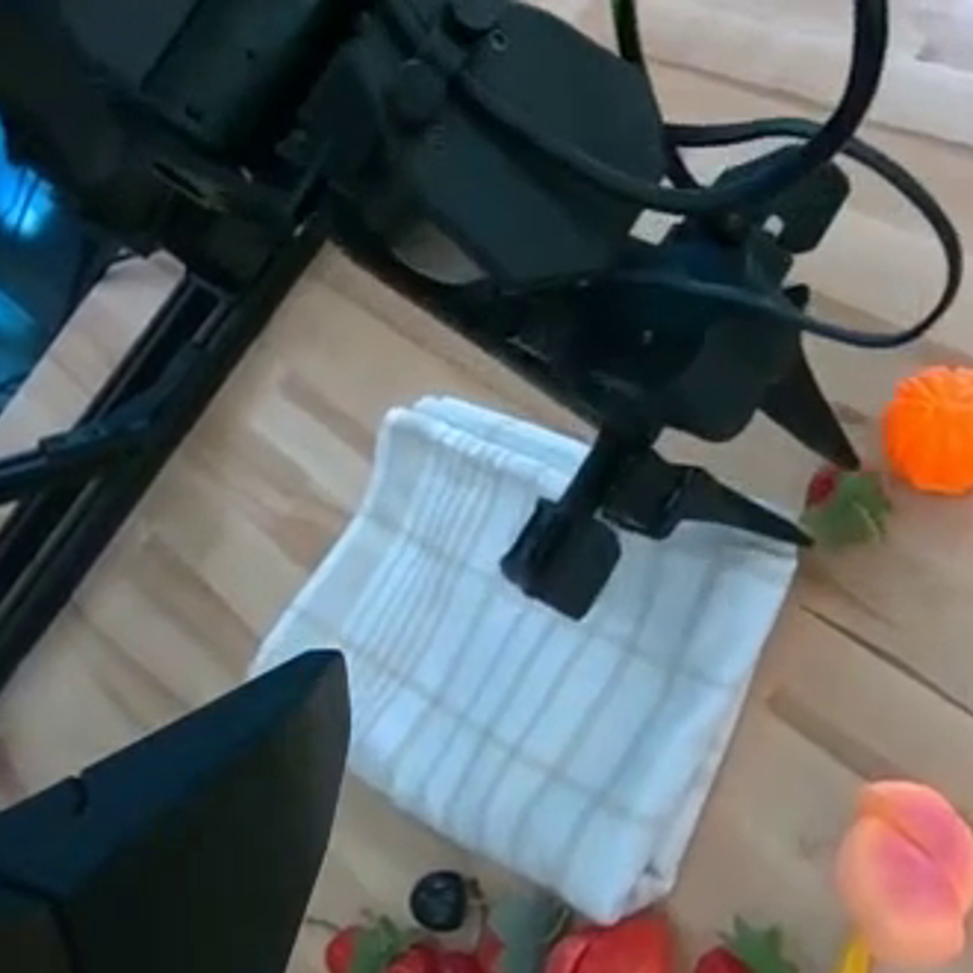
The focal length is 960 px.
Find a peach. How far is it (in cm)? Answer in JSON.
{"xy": [909, 868], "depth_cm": 32.3}
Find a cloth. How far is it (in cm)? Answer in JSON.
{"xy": [541, 720], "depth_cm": 41.0}
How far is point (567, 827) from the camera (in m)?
0.38
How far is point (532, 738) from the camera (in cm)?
40.9
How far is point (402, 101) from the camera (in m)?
0.22
